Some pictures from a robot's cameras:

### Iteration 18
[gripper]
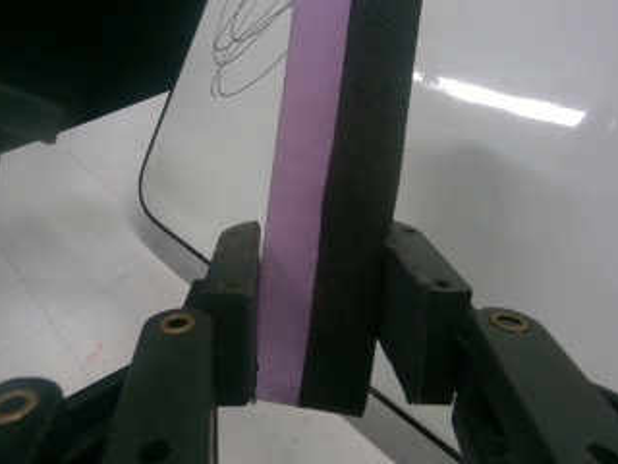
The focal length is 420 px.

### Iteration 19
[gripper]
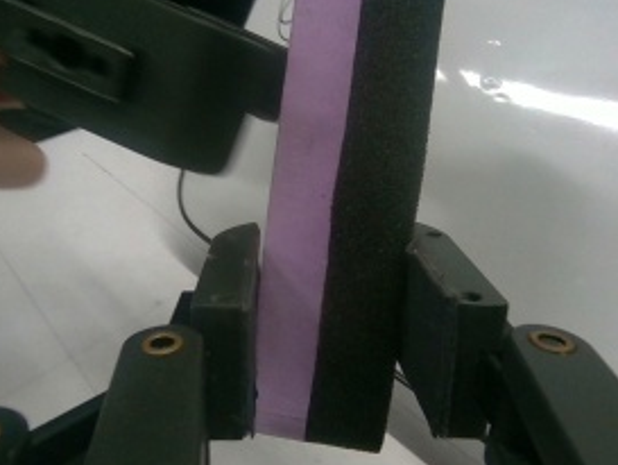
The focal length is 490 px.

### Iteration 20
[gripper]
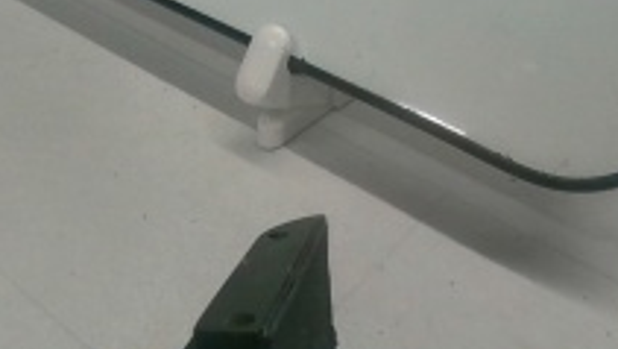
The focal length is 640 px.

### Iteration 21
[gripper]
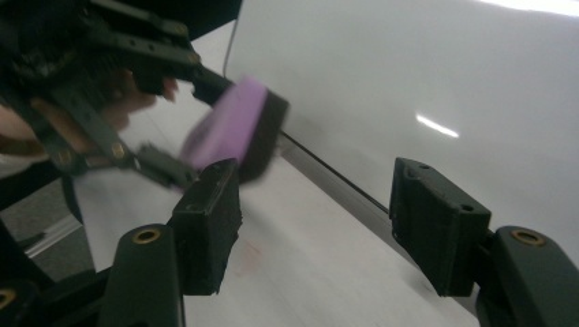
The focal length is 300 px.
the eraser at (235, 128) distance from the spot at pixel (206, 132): 2.4 cm
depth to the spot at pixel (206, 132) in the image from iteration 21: 15.6 cm
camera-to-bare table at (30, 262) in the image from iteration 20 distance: 18.4 cm
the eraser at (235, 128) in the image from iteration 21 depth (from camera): 14.0 cm
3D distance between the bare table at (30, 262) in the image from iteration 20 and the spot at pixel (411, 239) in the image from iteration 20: 10.1 cm
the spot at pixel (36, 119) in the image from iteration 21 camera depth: 13.9 cm
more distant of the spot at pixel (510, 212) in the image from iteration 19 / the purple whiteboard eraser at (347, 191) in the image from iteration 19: The spot at pixel (510, 212) in the image from iteration 19
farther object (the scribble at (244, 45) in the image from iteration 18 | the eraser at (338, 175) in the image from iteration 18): The scribble
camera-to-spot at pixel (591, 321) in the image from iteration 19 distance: 15.3 cm
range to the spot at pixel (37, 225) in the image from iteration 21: 115.8 cm
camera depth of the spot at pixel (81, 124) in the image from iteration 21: 14.5 cm
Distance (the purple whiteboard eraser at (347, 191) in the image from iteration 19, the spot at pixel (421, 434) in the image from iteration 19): 14.2 cm
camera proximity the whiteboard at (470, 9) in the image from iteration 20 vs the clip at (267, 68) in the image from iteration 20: The whiteboard
